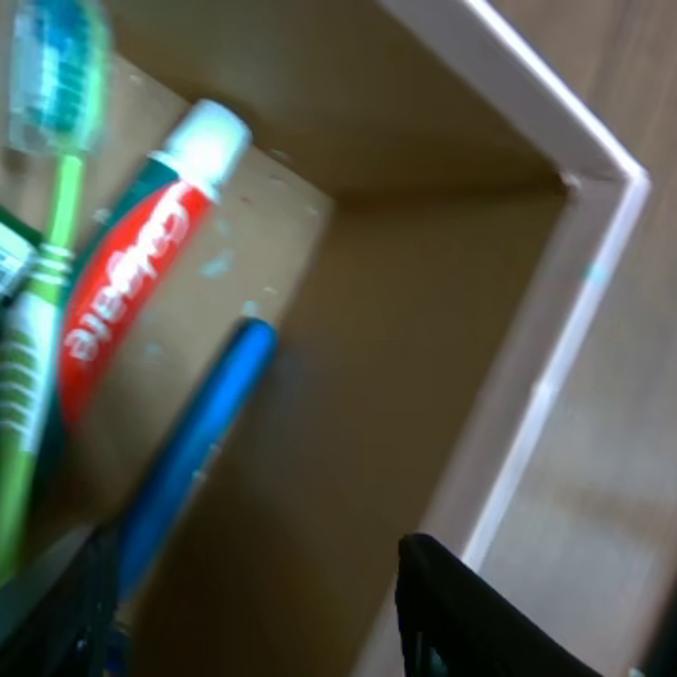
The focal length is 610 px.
> Are you pointing at the container located at (x=416, y=232) closely enough that the miss is under 40 mm?
no
> Left or right: where is the green toothbrush relative to the jaws?
left
> how much further forward from the gripper tips to the green toothbrush
83 mm
> At what distance from the camera does the container located at (x=416, y=232) appear?
159 mm
> I want to point straight at the green toothbrush. In my camera view, up or down?
up
